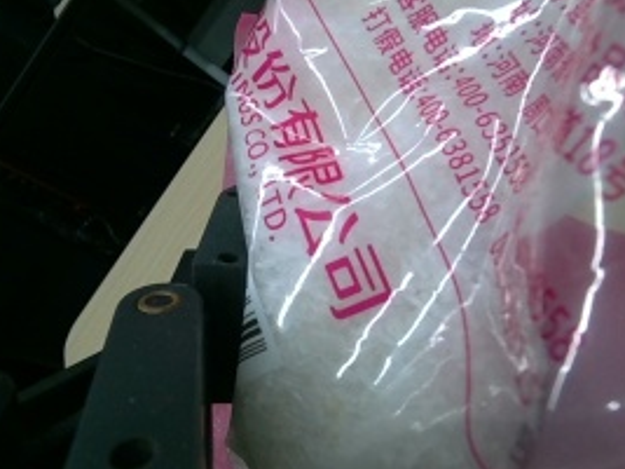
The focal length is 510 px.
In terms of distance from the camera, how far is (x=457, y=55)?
0.093 metres

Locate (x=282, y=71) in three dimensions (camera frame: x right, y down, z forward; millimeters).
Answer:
(-6, -32, 100)

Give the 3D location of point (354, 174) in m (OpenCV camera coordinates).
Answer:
(0.007, -0.010, 0.088)

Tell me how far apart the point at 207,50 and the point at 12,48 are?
0.548 metres

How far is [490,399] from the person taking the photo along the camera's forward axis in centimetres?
7.0

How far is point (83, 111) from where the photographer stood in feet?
5.097

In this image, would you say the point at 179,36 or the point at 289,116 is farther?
the point at 179,36

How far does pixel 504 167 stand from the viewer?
0.083 metres

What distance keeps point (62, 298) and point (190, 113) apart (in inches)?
34.41

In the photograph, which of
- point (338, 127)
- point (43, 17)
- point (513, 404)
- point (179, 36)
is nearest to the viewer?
point (513, 404)

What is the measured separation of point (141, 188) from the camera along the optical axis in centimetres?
183.1

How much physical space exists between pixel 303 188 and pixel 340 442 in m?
0.042

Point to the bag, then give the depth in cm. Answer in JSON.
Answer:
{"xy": [424, 235], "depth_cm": 8.2}

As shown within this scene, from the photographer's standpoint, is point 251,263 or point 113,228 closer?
point 251,263

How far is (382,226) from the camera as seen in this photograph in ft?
0.274

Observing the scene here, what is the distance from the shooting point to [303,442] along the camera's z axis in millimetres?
77

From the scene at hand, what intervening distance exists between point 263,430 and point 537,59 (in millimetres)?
77

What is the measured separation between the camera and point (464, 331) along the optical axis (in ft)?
0.245
